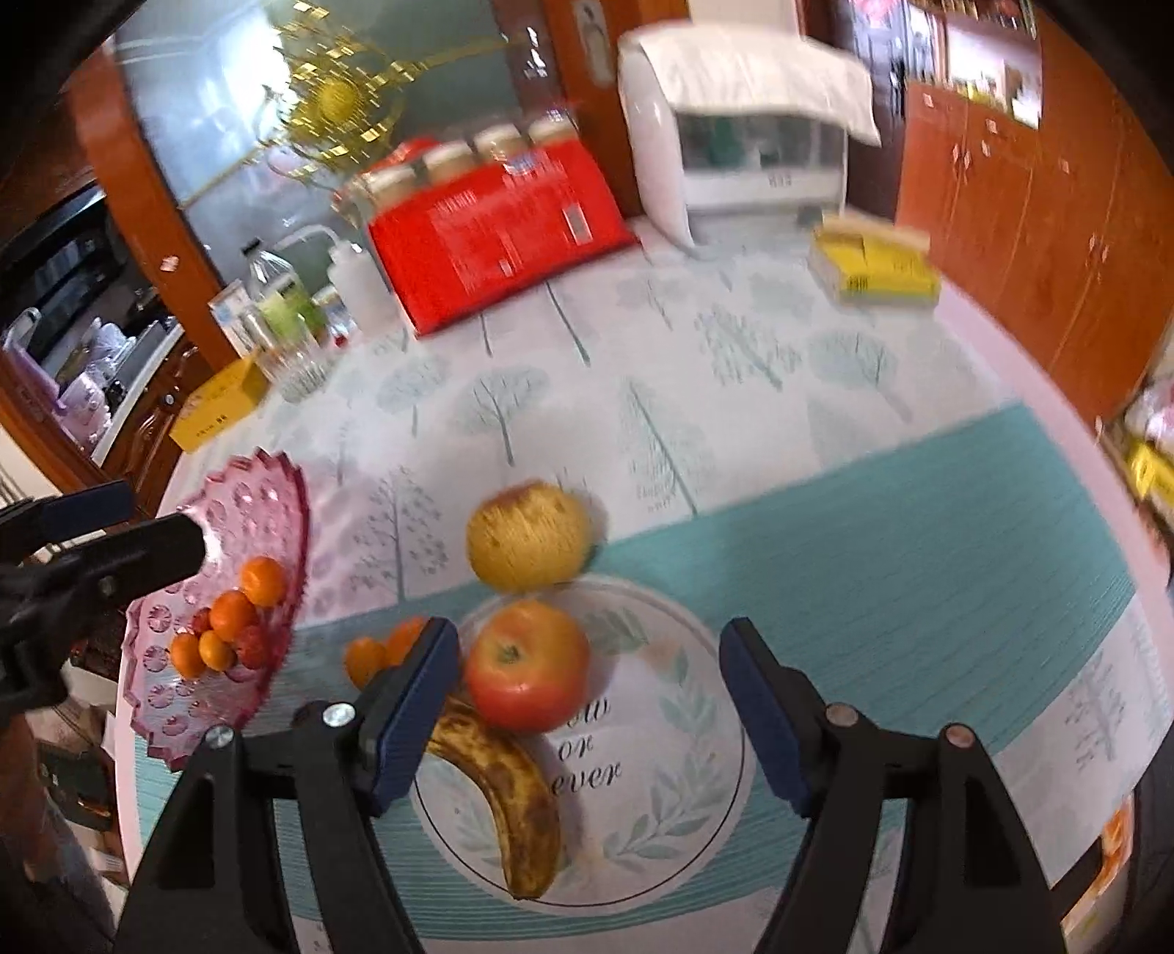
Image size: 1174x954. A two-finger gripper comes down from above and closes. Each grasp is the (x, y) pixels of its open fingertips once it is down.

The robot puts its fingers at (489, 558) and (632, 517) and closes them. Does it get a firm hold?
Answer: No

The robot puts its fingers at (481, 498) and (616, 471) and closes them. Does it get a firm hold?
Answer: No

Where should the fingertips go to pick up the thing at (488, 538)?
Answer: [[465, 583], [595, 506]]

